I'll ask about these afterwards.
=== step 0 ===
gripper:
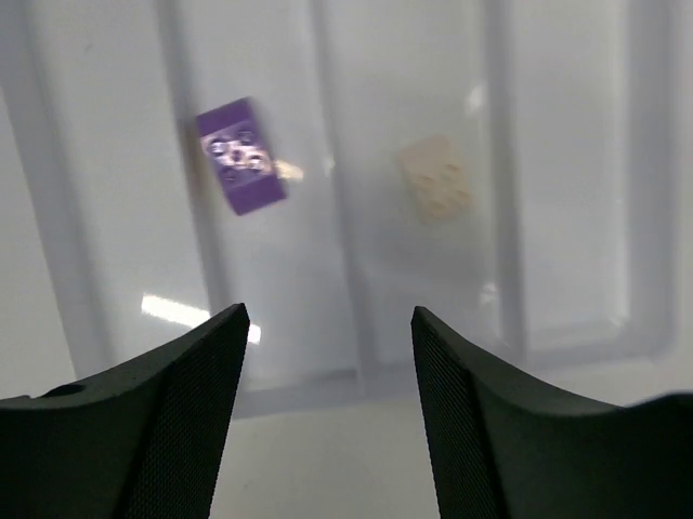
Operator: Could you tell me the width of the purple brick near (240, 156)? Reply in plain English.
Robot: Just about 3.4 centimeters.
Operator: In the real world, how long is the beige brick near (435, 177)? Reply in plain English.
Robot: About 5.0 centimeters, I think.
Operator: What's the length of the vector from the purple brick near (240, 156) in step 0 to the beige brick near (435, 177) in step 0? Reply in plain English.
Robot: Looks like 11.3 centimeters.
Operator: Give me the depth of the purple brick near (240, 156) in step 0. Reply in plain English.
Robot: 24.4 centimeters from the camera.
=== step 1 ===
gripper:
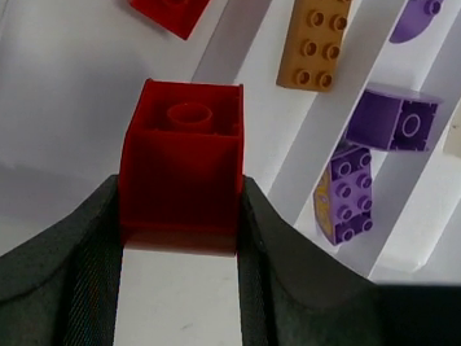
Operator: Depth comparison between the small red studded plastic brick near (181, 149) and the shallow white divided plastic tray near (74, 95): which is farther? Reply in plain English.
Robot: That's the shallow white divided plastic tray.
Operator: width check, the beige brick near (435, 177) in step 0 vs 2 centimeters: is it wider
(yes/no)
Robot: yes
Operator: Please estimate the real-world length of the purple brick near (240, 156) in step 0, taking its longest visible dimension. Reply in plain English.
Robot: Maybe 6.0 centimeters.
